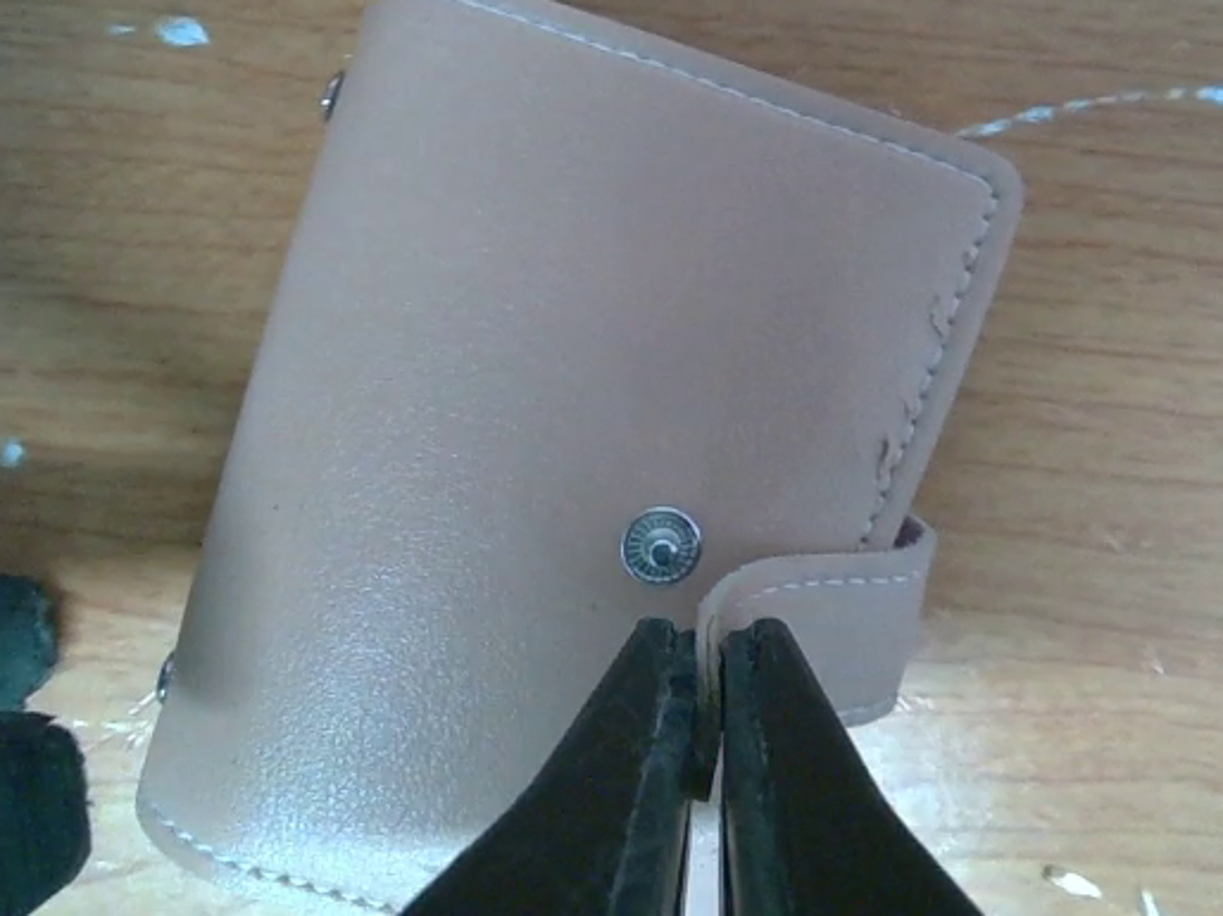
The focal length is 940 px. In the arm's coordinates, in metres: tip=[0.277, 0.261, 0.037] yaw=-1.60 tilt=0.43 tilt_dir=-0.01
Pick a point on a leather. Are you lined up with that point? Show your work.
Leather: at (607, 274)
Going straight down, the gripper lands at: (722, 579)
Offset right in the picture: about -0.012 m
Offset up in the picture: about 0.040 m
Picture right, in the arm's axes = (cos(yaw), sin(yaw)) = (cos(-1.60), sin(-1.60)) = (-0.029, -1.000)
Picture up, in the arm's axes = (-sin(yaw), cos(yaw)) = (1.000, -0.029)
Move = offset right * picture right + offset up * picture up = -0.012 * (-0.029, -1.000) + 0.040 * (1.000, -0.029) = (0.040, 0.011) m
New position = tip + move = (0.277, 0.261) + (0.040, 0.011) = (0.317, 0.272) m
Length of the move = sqrt(0.040^2 + 0.011^2) = 0.041 m
Lined up (within 0.02 m)? 0.041 >= 0.02, so no
